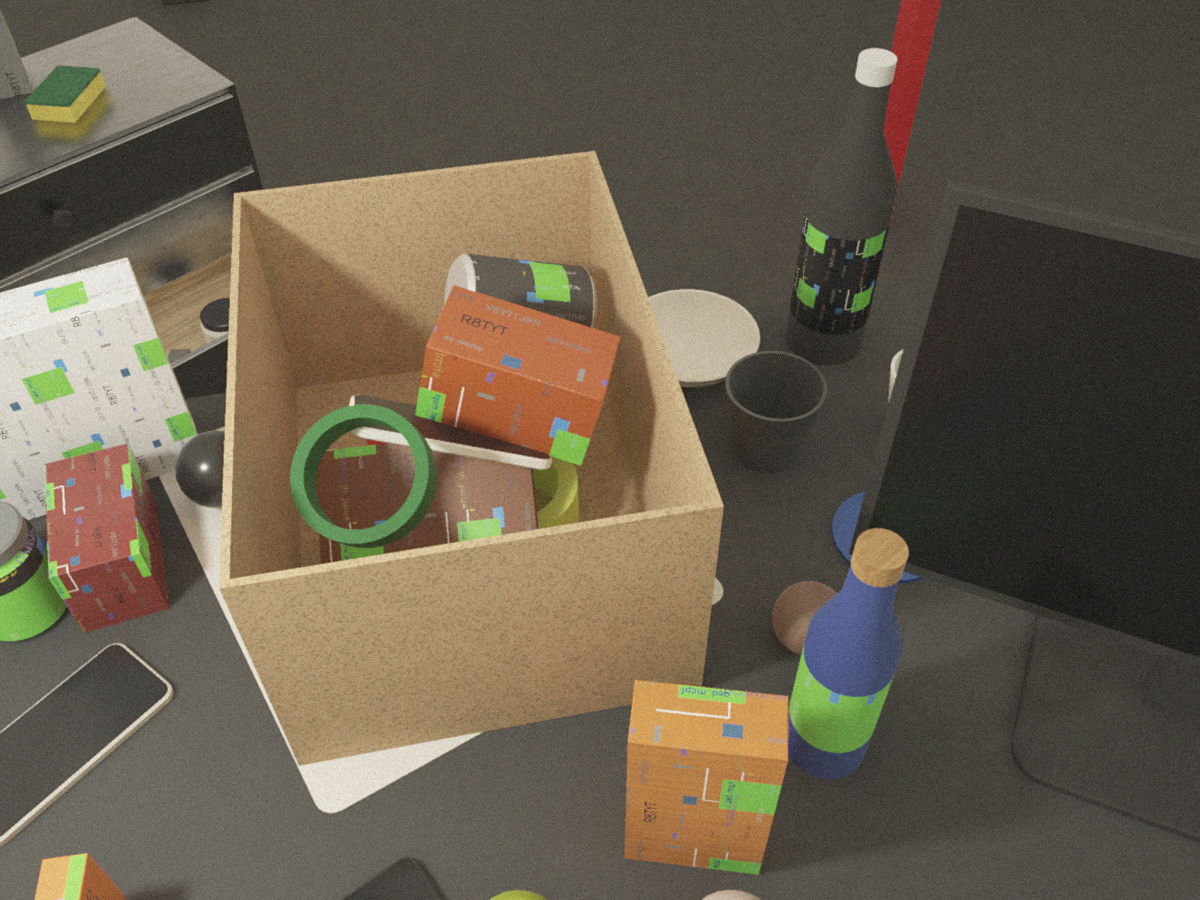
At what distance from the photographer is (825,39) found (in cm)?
326.5

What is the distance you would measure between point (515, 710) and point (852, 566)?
0.29 m

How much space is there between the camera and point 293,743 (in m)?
0.77

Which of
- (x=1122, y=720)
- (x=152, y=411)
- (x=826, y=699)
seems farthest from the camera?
(x=152, y=411)

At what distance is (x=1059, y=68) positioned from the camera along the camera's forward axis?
123.68 inches

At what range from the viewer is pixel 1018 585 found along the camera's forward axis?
0.76 metres

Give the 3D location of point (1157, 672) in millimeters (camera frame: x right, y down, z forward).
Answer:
(405, 162, 798)

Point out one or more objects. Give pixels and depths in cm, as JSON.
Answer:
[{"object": "box", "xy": [703, 775], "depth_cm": 64.2}, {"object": "bottle", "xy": [845, 225], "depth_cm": 95.4}]

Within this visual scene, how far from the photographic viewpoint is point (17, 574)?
819mm

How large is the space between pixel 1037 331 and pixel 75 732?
0.71m

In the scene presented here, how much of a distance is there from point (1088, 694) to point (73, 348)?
81.9cm

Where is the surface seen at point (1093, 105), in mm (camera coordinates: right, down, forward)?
(1352, -944, 3005)

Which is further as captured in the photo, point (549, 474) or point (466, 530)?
point (549, 474)

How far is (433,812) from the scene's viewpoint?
76.9 centimetres

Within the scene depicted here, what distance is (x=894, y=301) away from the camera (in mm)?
1139

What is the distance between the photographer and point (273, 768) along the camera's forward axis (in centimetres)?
79.2

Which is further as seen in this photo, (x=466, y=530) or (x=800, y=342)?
(x=800, y=342)

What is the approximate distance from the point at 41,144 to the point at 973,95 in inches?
94.53
